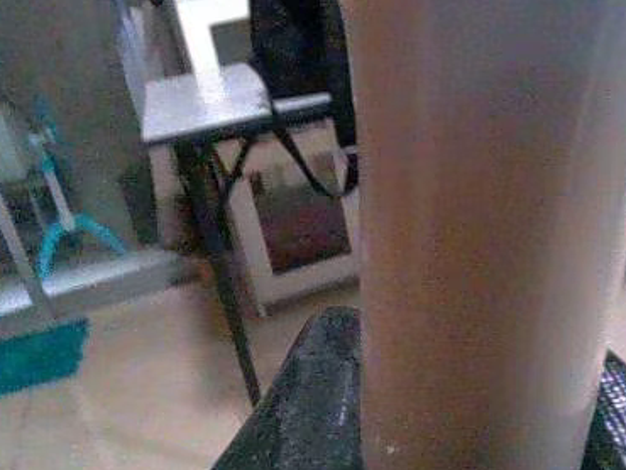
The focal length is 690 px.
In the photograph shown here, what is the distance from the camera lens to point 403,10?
0.049 metres

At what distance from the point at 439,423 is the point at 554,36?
2.9 cm

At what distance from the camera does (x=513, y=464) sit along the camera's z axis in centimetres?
5.2

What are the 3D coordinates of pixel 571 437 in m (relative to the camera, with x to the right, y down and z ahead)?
(0.021, 0.016, 0.053)

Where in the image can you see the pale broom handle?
[501, 208]

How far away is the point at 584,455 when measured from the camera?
0.059 meters

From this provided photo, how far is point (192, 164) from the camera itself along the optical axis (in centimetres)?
101.1

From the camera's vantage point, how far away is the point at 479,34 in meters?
0.047

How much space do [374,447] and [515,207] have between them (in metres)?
0.023

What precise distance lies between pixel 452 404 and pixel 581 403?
0.037ft

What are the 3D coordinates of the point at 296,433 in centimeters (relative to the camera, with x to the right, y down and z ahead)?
(-0.1, 1.8, 6.3)

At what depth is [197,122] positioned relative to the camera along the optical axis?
1.030m

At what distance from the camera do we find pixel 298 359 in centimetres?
7.8

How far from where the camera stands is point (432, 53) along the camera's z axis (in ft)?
0.162

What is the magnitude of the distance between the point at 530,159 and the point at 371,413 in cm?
2.4
